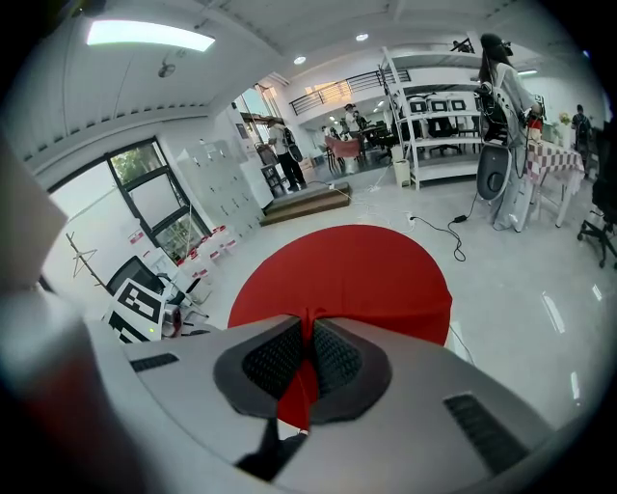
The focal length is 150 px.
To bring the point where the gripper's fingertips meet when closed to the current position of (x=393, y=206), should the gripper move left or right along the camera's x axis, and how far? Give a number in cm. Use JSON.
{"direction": "right", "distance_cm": 101.9}

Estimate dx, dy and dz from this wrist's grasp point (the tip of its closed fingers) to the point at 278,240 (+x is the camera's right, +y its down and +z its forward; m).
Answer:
(-0.484, -0.137, 1.946)

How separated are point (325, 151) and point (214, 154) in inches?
108.62

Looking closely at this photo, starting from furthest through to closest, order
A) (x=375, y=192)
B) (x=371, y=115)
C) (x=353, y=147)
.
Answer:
(x=371, y=115), (x=353, y=147), (x=375, y=192)

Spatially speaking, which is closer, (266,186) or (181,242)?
(181,242)

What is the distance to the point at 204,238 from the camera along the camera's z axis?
2.036 metres

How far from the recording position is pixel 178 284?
143.2 centimetres

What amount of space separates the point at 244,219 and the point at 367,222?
2041 millimetres

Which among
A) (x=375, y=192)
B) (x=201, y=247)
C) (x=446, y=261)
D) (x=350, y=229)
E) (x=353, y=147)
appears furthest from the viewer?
(x=353, y=147)

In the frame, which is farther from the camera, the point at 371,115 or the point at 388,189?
the point at 371,115

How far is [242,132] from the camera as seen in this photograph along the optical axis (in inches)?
115.65

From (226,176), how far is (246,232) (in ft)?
3.400

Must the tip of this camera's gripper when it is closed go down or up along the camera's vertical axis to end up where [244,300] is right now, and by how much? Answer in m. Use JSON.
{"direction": "down", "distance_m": 0.094}

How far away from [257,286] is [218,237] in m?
2.189

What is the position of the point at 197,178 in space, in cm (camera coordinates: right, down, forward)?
(-173.6, -103.4, 173.7)

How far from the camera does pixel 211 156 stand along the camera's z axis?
1.851 m

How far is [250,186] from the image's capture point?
261.5 centimetres

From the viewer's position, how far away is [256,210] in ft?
8.981

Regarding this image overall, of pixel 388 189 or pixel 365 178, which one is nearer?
pixel 388 189

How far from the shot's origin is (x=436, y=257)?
918 millimetres

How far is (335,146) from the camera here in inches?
106.76

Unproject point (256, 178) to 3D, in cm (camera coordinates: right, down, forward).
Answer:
(-115.2, -140.6, 275.9)

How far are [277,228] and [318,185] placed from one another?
1208mm

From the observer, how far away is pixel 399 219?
4.661 ft

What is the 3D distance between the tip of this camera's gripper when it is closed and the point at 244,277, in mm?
1759

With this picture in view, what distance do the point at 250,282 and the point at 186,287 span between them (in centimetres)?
188.1

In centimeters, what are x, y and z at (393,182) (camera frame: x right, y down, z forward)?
(139.8, -109.6, 219.6)
